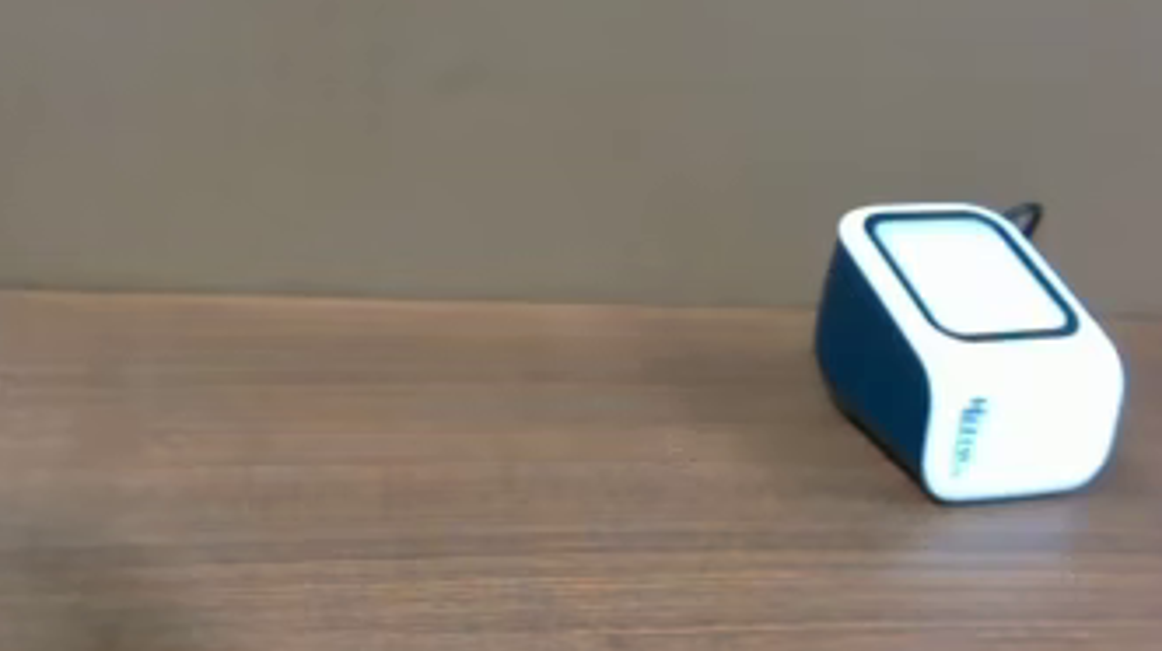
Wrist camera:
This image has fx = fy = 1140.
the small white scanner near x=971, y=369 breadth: 104 millimetres.
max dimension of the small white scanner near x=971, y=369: 147 millimetres.
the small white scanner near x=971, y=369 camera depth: 445 millimetres.
